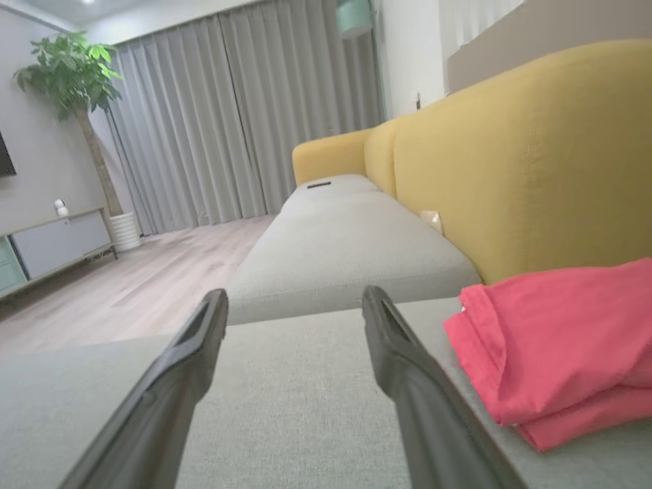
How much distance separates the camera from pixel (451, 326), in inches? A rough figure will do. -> 13 in
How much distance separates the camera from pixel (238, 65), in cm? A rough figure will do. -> 357 cm
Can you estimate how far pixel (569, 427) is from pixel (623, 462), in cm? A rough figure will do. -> 4 cm
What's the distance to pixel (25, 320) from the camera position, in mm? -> 1733 mm
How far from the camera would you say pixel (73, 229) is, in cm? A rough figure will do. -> 245 cm
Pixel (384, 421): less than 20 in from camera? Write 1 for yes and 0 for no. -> 1
